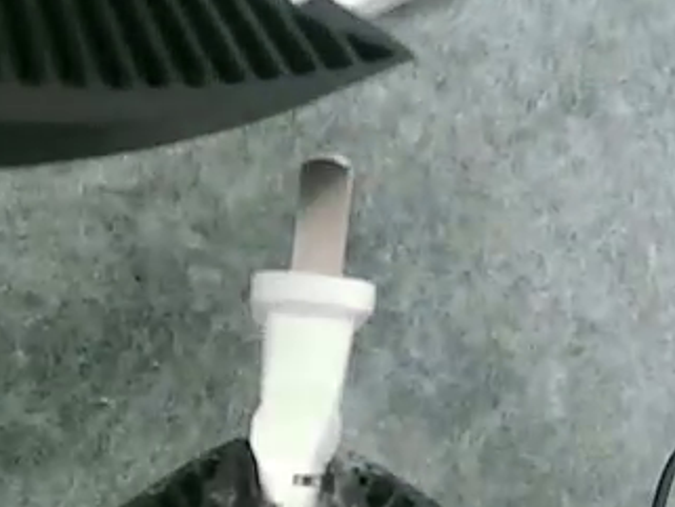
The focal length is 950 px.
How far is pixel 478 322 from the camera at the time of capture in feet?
0.853

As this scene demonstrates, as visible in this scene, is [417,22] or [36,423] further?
[417,22]

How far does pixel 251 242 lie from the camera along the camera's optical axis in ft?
0.826

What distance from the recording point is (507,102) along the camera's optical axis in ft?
0.905

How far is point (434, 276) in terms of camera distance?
260 millimetres

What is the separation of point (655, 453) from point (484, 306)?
0.064m

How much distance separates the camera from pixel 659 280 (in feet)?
0.898

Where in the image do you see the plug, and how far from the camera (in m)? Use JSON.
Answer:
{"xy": [303, 348], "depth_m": 0.121}

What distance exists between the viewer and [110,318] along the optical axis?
0.788 ft

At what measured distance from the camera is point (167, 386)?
0.786 feet

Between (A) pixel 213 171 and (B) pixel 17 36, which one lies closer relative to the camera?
(B) pixel 17 36

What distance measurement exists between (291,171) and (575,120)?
86 mm

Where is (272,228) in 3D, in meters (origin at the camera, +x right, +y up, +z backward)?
(-0.017, 0.007, -0.254)

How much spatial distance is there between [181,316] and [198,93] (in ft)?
0.547

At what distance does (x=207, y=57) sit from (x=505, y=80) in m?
0.205

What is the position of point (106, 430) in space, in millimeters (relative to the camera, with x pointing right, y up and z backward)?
(-57, -44, -234)

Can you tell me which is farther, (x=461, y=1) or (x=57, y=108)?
(x=461, y=1)

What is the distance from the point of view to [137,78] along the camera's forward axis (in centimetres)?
7.8
